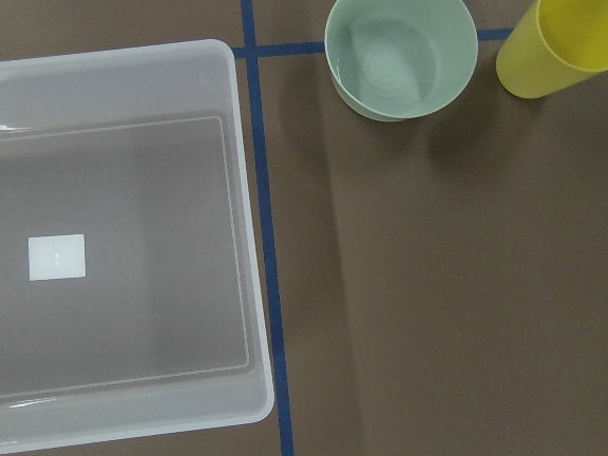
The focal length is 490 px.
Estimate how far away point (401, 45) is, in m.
0.428
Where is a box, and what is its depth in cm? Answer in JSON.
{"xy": [144, 333], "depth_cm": 40.0}
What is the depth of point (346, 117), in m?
0.422
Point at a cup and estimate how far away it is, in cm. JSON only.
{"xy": [555, 36], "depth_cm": 41.9}
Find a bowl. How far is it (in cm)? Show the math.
Pixel: (402, 50)
Opposite edges: (325, 52), (477, 52)
Apparent size = 477 - 325 = 152 px
True size ≈ 12.0 cm
Depth = focal length × true size / apparent size = 490 × 12.0 / 152 = 38.7 cm
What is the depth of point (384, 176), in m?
0.418
